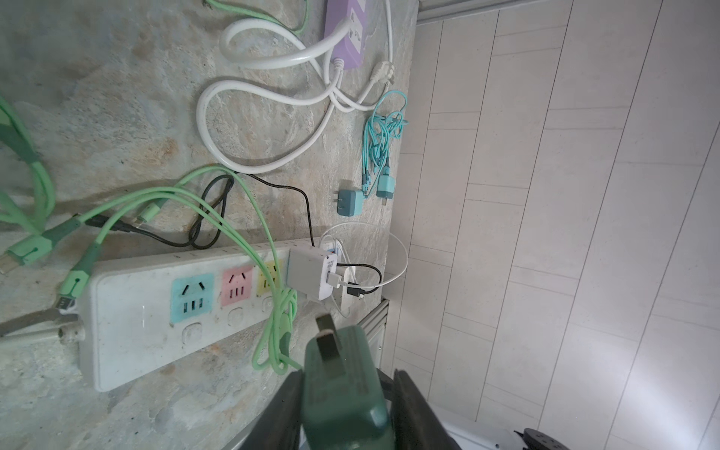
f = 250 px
(1) Is the gripper going to be short of the white power strip located at [161, 305] even after moving 210 millimeters in the direction it points? Write 1 for yes and 0 for no.
Solution: 0
(2) to point at the green plug located at [78, 277] how must the gripper move in left right and up down
Answer in millimetres.
Solution: Left: 158 millimeters; up: 2 millimeters
(3) How much more forward travel do the fingers need to be level with the green plug located at [78, 277]? Answer in millimetres.
Solution: 65 millimeters
(4) Is the tool tip left of the white power strip located at [161, 305]? Write 1 for yes and 0 for no.
Solution: 0
